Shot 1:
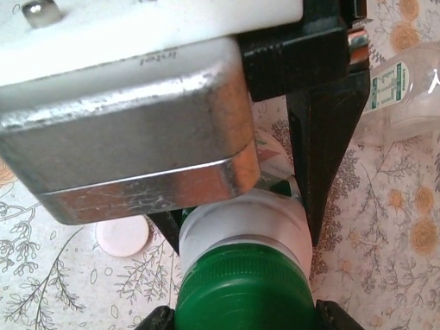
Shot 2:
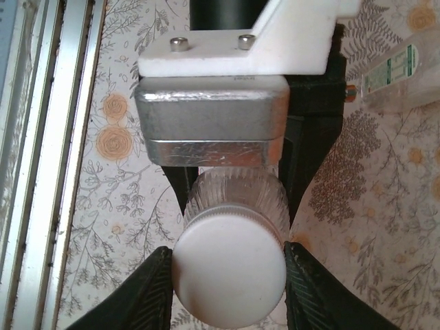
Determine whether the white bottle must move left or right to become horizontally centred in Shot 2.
Left.
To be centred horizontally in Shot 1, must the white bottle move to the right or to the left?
Left.
